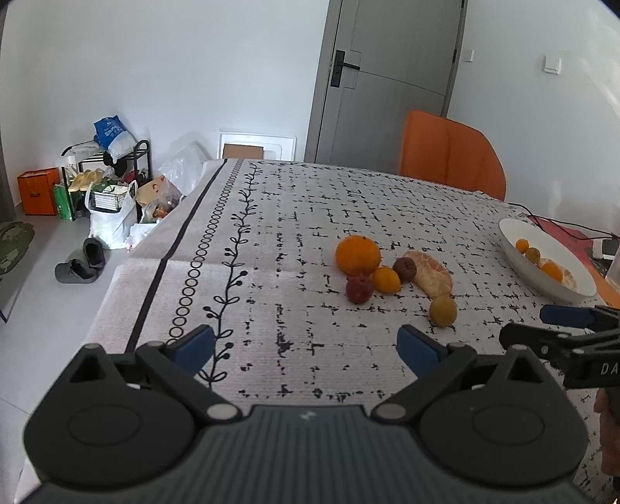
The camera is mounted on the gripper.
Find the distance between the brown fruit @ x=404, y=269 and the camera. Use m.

approx. 0.274 m

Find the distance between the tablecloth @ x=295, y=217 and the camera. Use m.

approx. 0.356 m

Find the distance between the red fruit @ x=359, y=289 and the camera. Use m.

approx. 0.242 m

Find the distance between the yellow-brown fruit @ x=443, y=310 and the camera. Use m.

approx. 0.229 m

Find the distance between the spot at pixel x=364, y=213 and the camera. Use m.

approx. 0.394 m

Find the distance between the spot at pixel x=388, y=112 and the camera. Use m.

approx. 1.604 m

